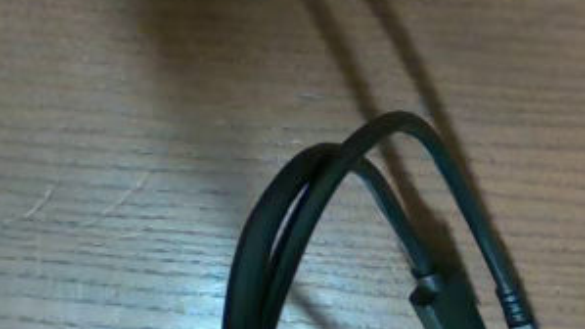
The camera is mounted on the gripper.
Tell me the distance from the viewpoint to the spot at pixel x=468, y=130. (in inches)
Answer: 6.9 in.
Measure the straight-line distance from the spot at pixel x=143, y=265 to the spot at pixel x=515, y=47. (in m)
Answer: 0.113 m.
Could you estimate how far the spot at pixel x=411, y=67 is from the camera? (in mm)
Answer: 170 mm.
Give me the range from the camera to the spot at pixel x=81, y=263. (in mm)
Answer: 169 mm.
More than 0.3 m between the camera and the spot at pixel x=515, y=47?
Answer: No.
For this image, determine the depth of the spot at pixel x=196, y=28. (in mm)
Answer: 162 mm.
